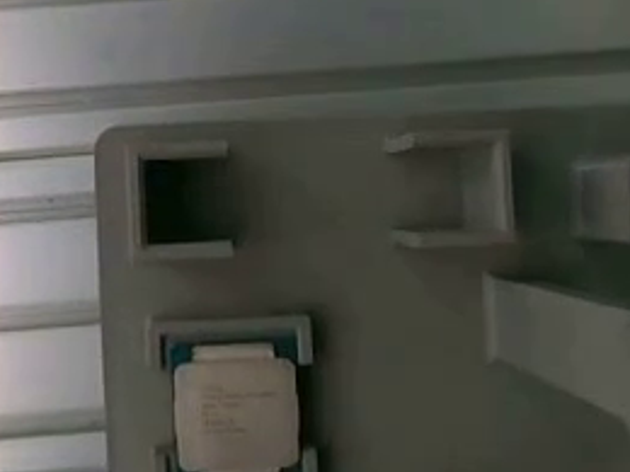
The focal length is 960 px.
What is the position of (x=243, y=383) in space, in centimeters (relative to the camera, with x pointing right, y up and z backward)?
(-2.5, -5.1, -33.8)

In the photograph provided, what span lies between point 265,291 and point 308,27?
0.099 meters

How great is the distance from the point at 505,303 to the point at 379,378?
0.053 metres

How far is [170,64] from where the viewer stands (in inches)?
13.72

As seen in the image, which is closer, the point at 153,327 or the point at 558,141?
the point at 153,327

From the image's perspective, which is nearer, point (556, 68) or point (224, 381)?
point (224, 381)

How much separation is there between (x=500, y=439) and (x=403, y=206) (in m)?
0.093

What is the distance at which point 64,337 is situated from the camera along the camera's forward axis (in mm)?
349

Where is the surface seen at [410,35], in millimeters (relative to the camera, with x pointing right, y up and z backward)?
(35, 75, -360)

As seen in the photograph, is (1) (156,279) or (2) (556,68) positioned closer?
(1) (156,279)

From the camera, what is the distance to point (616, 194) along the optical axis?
33.7 centimetres

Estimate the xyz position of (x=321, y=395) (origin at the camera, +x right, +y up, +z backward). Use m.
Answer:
(0.001, -0.058, -0.357)

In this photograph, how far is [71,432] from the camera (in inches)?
13.86

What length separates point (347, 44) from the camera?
1.172ft

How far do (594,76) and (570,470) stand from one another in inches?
5.80

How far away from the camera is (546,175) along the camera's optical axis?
0.365m

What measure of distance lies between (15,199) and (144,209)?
6.4 cm

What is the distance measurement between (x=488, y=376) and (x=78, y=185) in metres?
0.166

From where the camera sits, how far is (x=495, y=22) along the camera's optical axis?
1.196 feet

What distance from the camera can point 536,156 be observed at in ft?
1.194

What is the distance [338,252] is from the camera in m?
0.355
